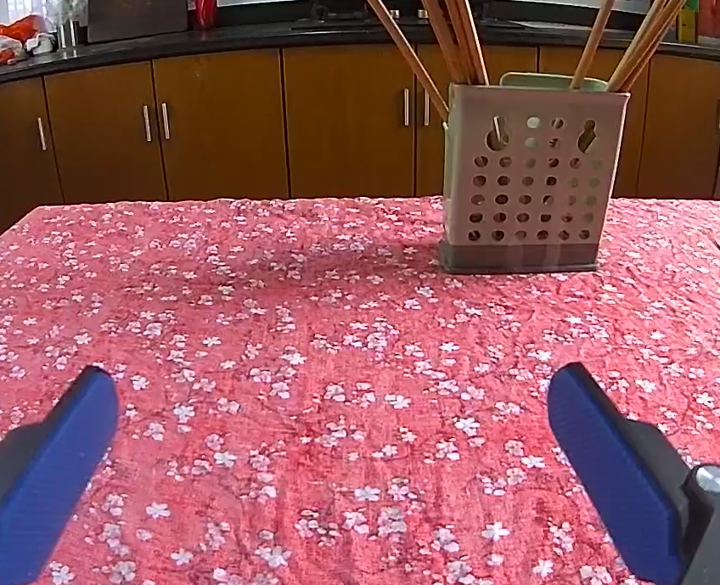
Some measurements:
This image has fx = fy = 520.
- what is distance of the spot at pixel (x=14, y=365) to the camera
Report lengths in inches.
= 11.1
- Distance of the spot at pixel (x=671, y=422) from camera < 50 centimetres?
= Yes
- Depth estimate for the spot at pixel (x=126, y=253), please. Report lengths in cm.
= 42.3
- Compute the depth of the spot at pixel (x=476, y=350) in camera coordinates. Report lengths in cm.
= 31.1
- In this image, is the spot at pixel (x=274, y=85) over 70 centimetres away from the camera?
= Yes
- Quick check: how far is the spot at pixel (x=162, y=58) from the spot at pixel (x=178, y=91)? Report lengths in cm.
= 11.0
